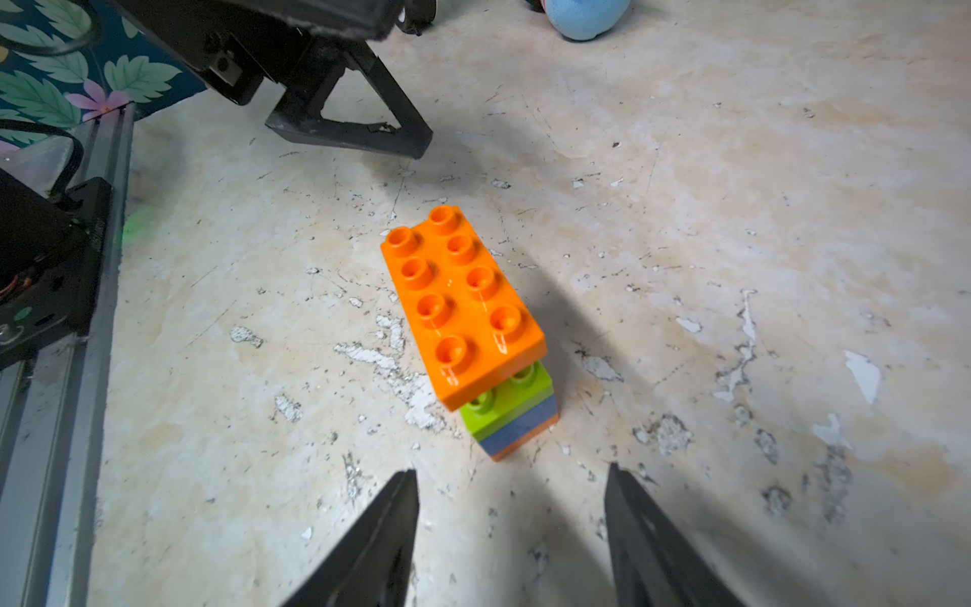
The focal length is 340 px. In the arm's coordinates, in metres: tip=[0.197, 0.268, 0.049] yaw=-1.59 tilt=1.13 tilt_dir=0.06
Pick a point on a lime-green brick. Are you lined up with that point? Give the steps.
Lime-green brick: at (524, 390)
Spot straight below the gripper: (518, 513)
Offset right in the image ≈ 0.007 m
Offset up in the image ≈ 0.027 m
Image right, in the arm's axes = (cos(yaw), sin(yaw)) = (cos(-1.59), sin(-1.59)) = (-0.019, -1.000)
Image up, in the arm's axes = (-sin(yaw), cos(yaw)) = (1.000, -0.019)
Move = offset right × image right + offset up × image up = 0.007 × (-0.019, -1.000) + 0.027 × (1.000, -0.019) = (0.027, -0.008) m
New position = tip + move = (0.197, 0.268) + (0.027, -0.008) = (0.224, 0.260) m
Distance to move = √(0.027² + (-0.008)²) = 0.028 m
Lined up (within 0.02 m)? 0.028 ≥ 0.02, so no
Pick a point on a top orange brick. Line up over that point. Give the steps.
Top orange brick: at (480, 340)
Spot straight below the gripper: (518, 513)
Offset right in the image ≈ -0.002 m
Offset up in the image ≈ 0.029 m
Image right, in the arm's axes = (cos(yaw), sin(yaw)) = (cos(-1.59), sin(-1.59)) = (-0.019, -1.000)
Image up, in the arm's axes = (-sin(yaw), cos(yaw)) = (1.000, -0.019)
Move = offset right × image right + offset up × image up = -0.002 × (-0.019, -1.000) + 0.029 × (1.000, -0.019) = (0.029, 0.001) m
New position = tip + move = (0.197, 0.268) + (0.029, 0.001) = (0.226, 0.269) m
Distance to move = √(0.029² + 0.001²) = 0.029 m
Lined up already (within 0.02 m)? 0.029 ≥ 0.02, so no
